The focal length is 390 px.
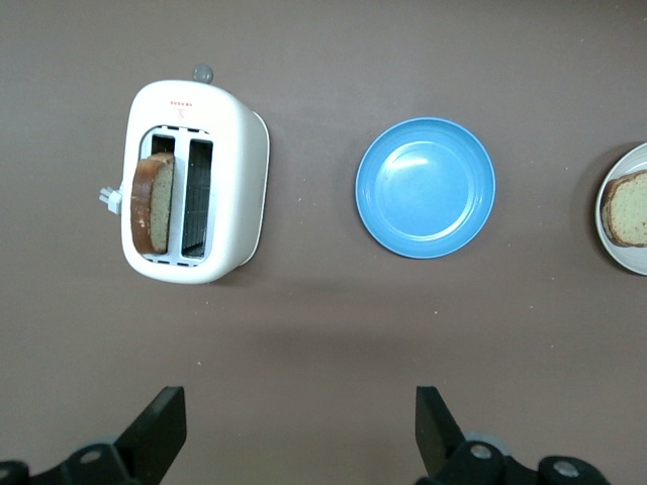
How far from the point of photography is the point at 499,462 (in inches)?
3.93

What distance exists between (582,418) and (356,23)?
69.7 centimetres

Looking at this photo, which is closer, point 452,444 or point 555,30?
point 452,444

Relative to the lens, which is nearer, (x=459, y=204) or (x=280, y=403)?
(x=459, y=204)

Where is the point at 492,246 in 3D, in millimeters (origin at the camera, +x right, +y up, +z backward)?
(249, 1, -585)

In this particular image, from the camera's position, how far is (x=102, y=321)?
611 millimetres

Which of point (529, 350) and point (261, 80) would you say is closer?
point (261, 80)

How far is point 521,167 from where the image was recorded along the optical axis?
0.57m

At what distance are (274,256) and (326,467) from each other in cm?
36.0

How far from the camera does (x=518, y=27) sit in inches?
21.40

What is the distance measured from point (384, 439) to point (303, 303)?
10.22 inches

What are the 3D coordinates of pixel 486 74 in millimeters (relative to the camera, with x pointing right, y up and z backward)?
(227, 245, -553)

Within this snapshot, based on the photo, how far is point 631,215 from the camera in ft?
1.84

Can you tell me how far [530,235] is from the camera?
582mm

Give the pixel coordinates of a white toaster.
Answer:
(232, 183)

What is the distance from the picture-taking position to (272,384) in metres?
0.62

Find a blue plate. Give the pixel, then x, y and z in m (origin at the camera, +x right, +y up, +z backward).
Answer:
(425,187), at (0.142, 0.086, -0.566)

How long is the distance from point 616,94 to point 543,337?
1.214 feet

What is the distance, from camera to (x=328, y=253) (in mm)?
590
